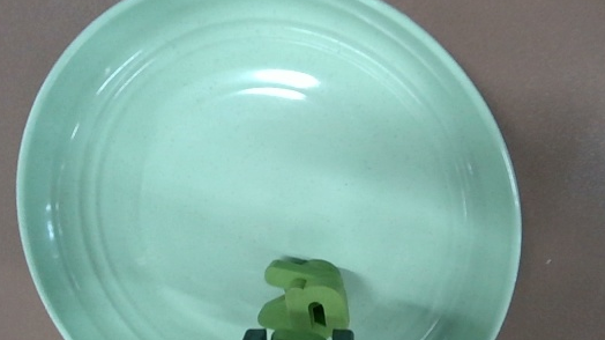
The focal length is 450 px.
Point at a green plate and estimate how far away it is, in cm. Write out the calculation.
Location: (246, 117)
Opposite edges: (17, 184), (514, 182)
Apparent size = √((514 - 17)² + (184 - 182)²) = 497 px
True size ≈ 19.0 cm
Depth = focal length × true size / apparent size = 450 × 19.0 / 497 = 17.2 cm
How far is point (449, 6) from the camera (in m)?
0.168
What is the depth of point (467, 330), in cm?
17.9
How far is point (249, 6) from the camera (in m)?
0.162
